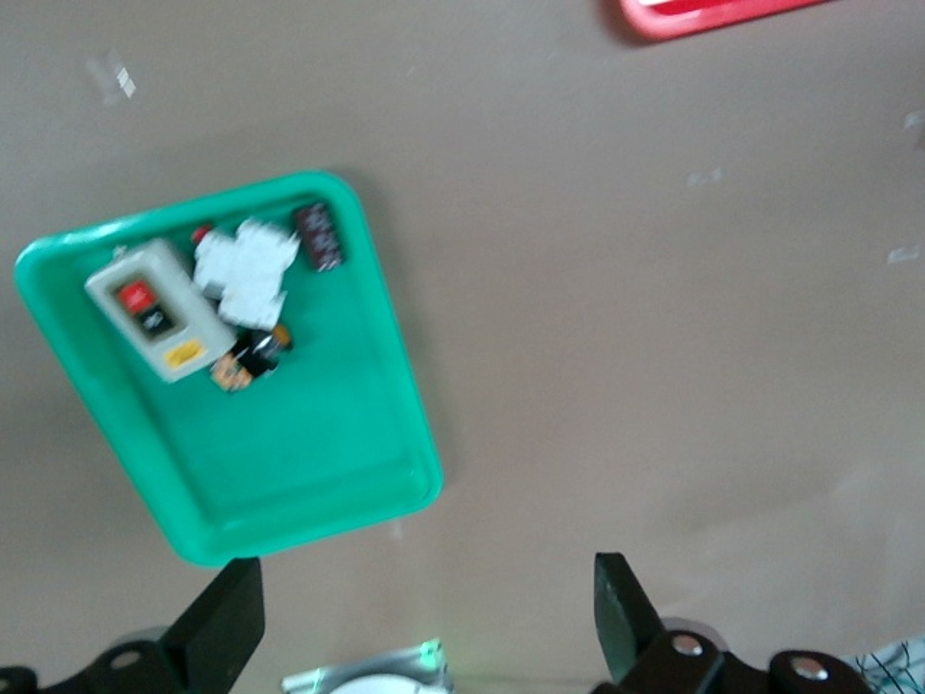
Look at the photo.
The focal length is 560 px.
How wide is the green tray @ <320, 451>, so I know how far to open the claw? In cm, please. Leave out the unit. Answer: 26.4
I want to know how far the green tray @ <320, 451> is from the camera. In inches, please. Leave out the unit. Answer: 21.4
